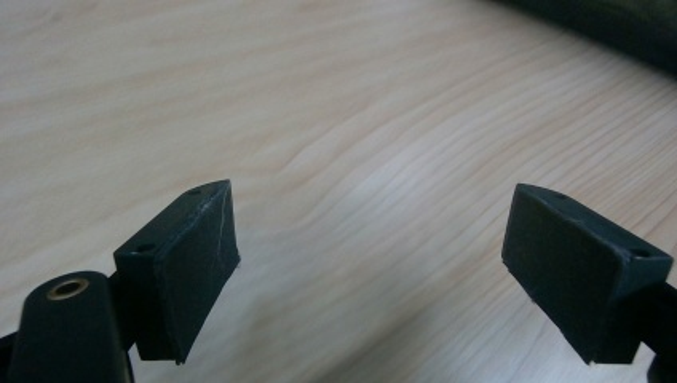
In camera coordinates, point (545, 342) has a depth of 119 millimeters.
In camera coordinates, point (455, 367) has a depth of 113 millimeters.
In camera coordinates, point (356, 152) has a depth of 158 millimeters.
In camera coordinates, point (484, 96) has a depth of 186 millimeters.
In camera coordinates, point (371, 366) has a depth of 111 millimeters.
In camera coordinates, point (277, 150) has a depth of 155 millimeters.
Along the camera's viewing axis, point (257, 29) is 203 millimeters out.
